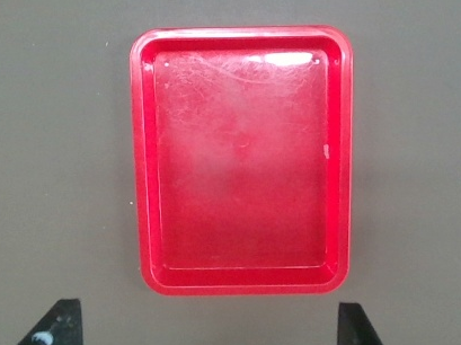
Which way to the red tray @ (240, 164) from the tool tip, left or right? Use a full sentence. To center on the red tray @ (240, 164), the arm must translate right.
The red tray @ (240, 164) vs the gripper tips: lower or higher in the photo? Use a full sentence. In the photo, the red tray @ (240, 164) appears higher than the gripper tips.
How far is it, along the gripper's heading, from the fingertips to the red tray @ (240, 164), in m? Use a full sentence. The axial distance from the jaws to the red tray @ (240, 164) is 0.403 m.
